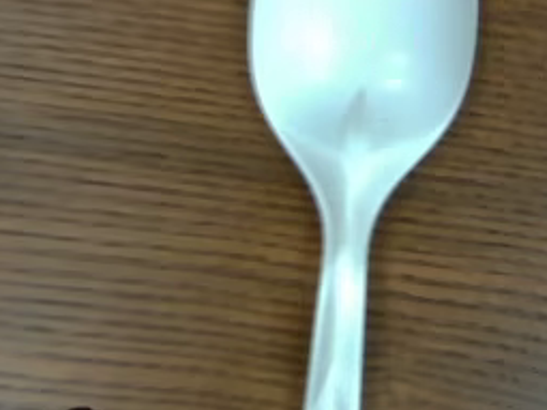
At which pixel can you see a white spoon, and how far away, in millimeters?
(350,84), 114 mm
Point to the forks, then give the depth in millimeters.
not in view
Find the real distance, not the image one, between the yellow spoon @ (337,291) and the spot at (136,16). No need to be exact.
yellow spoon not found
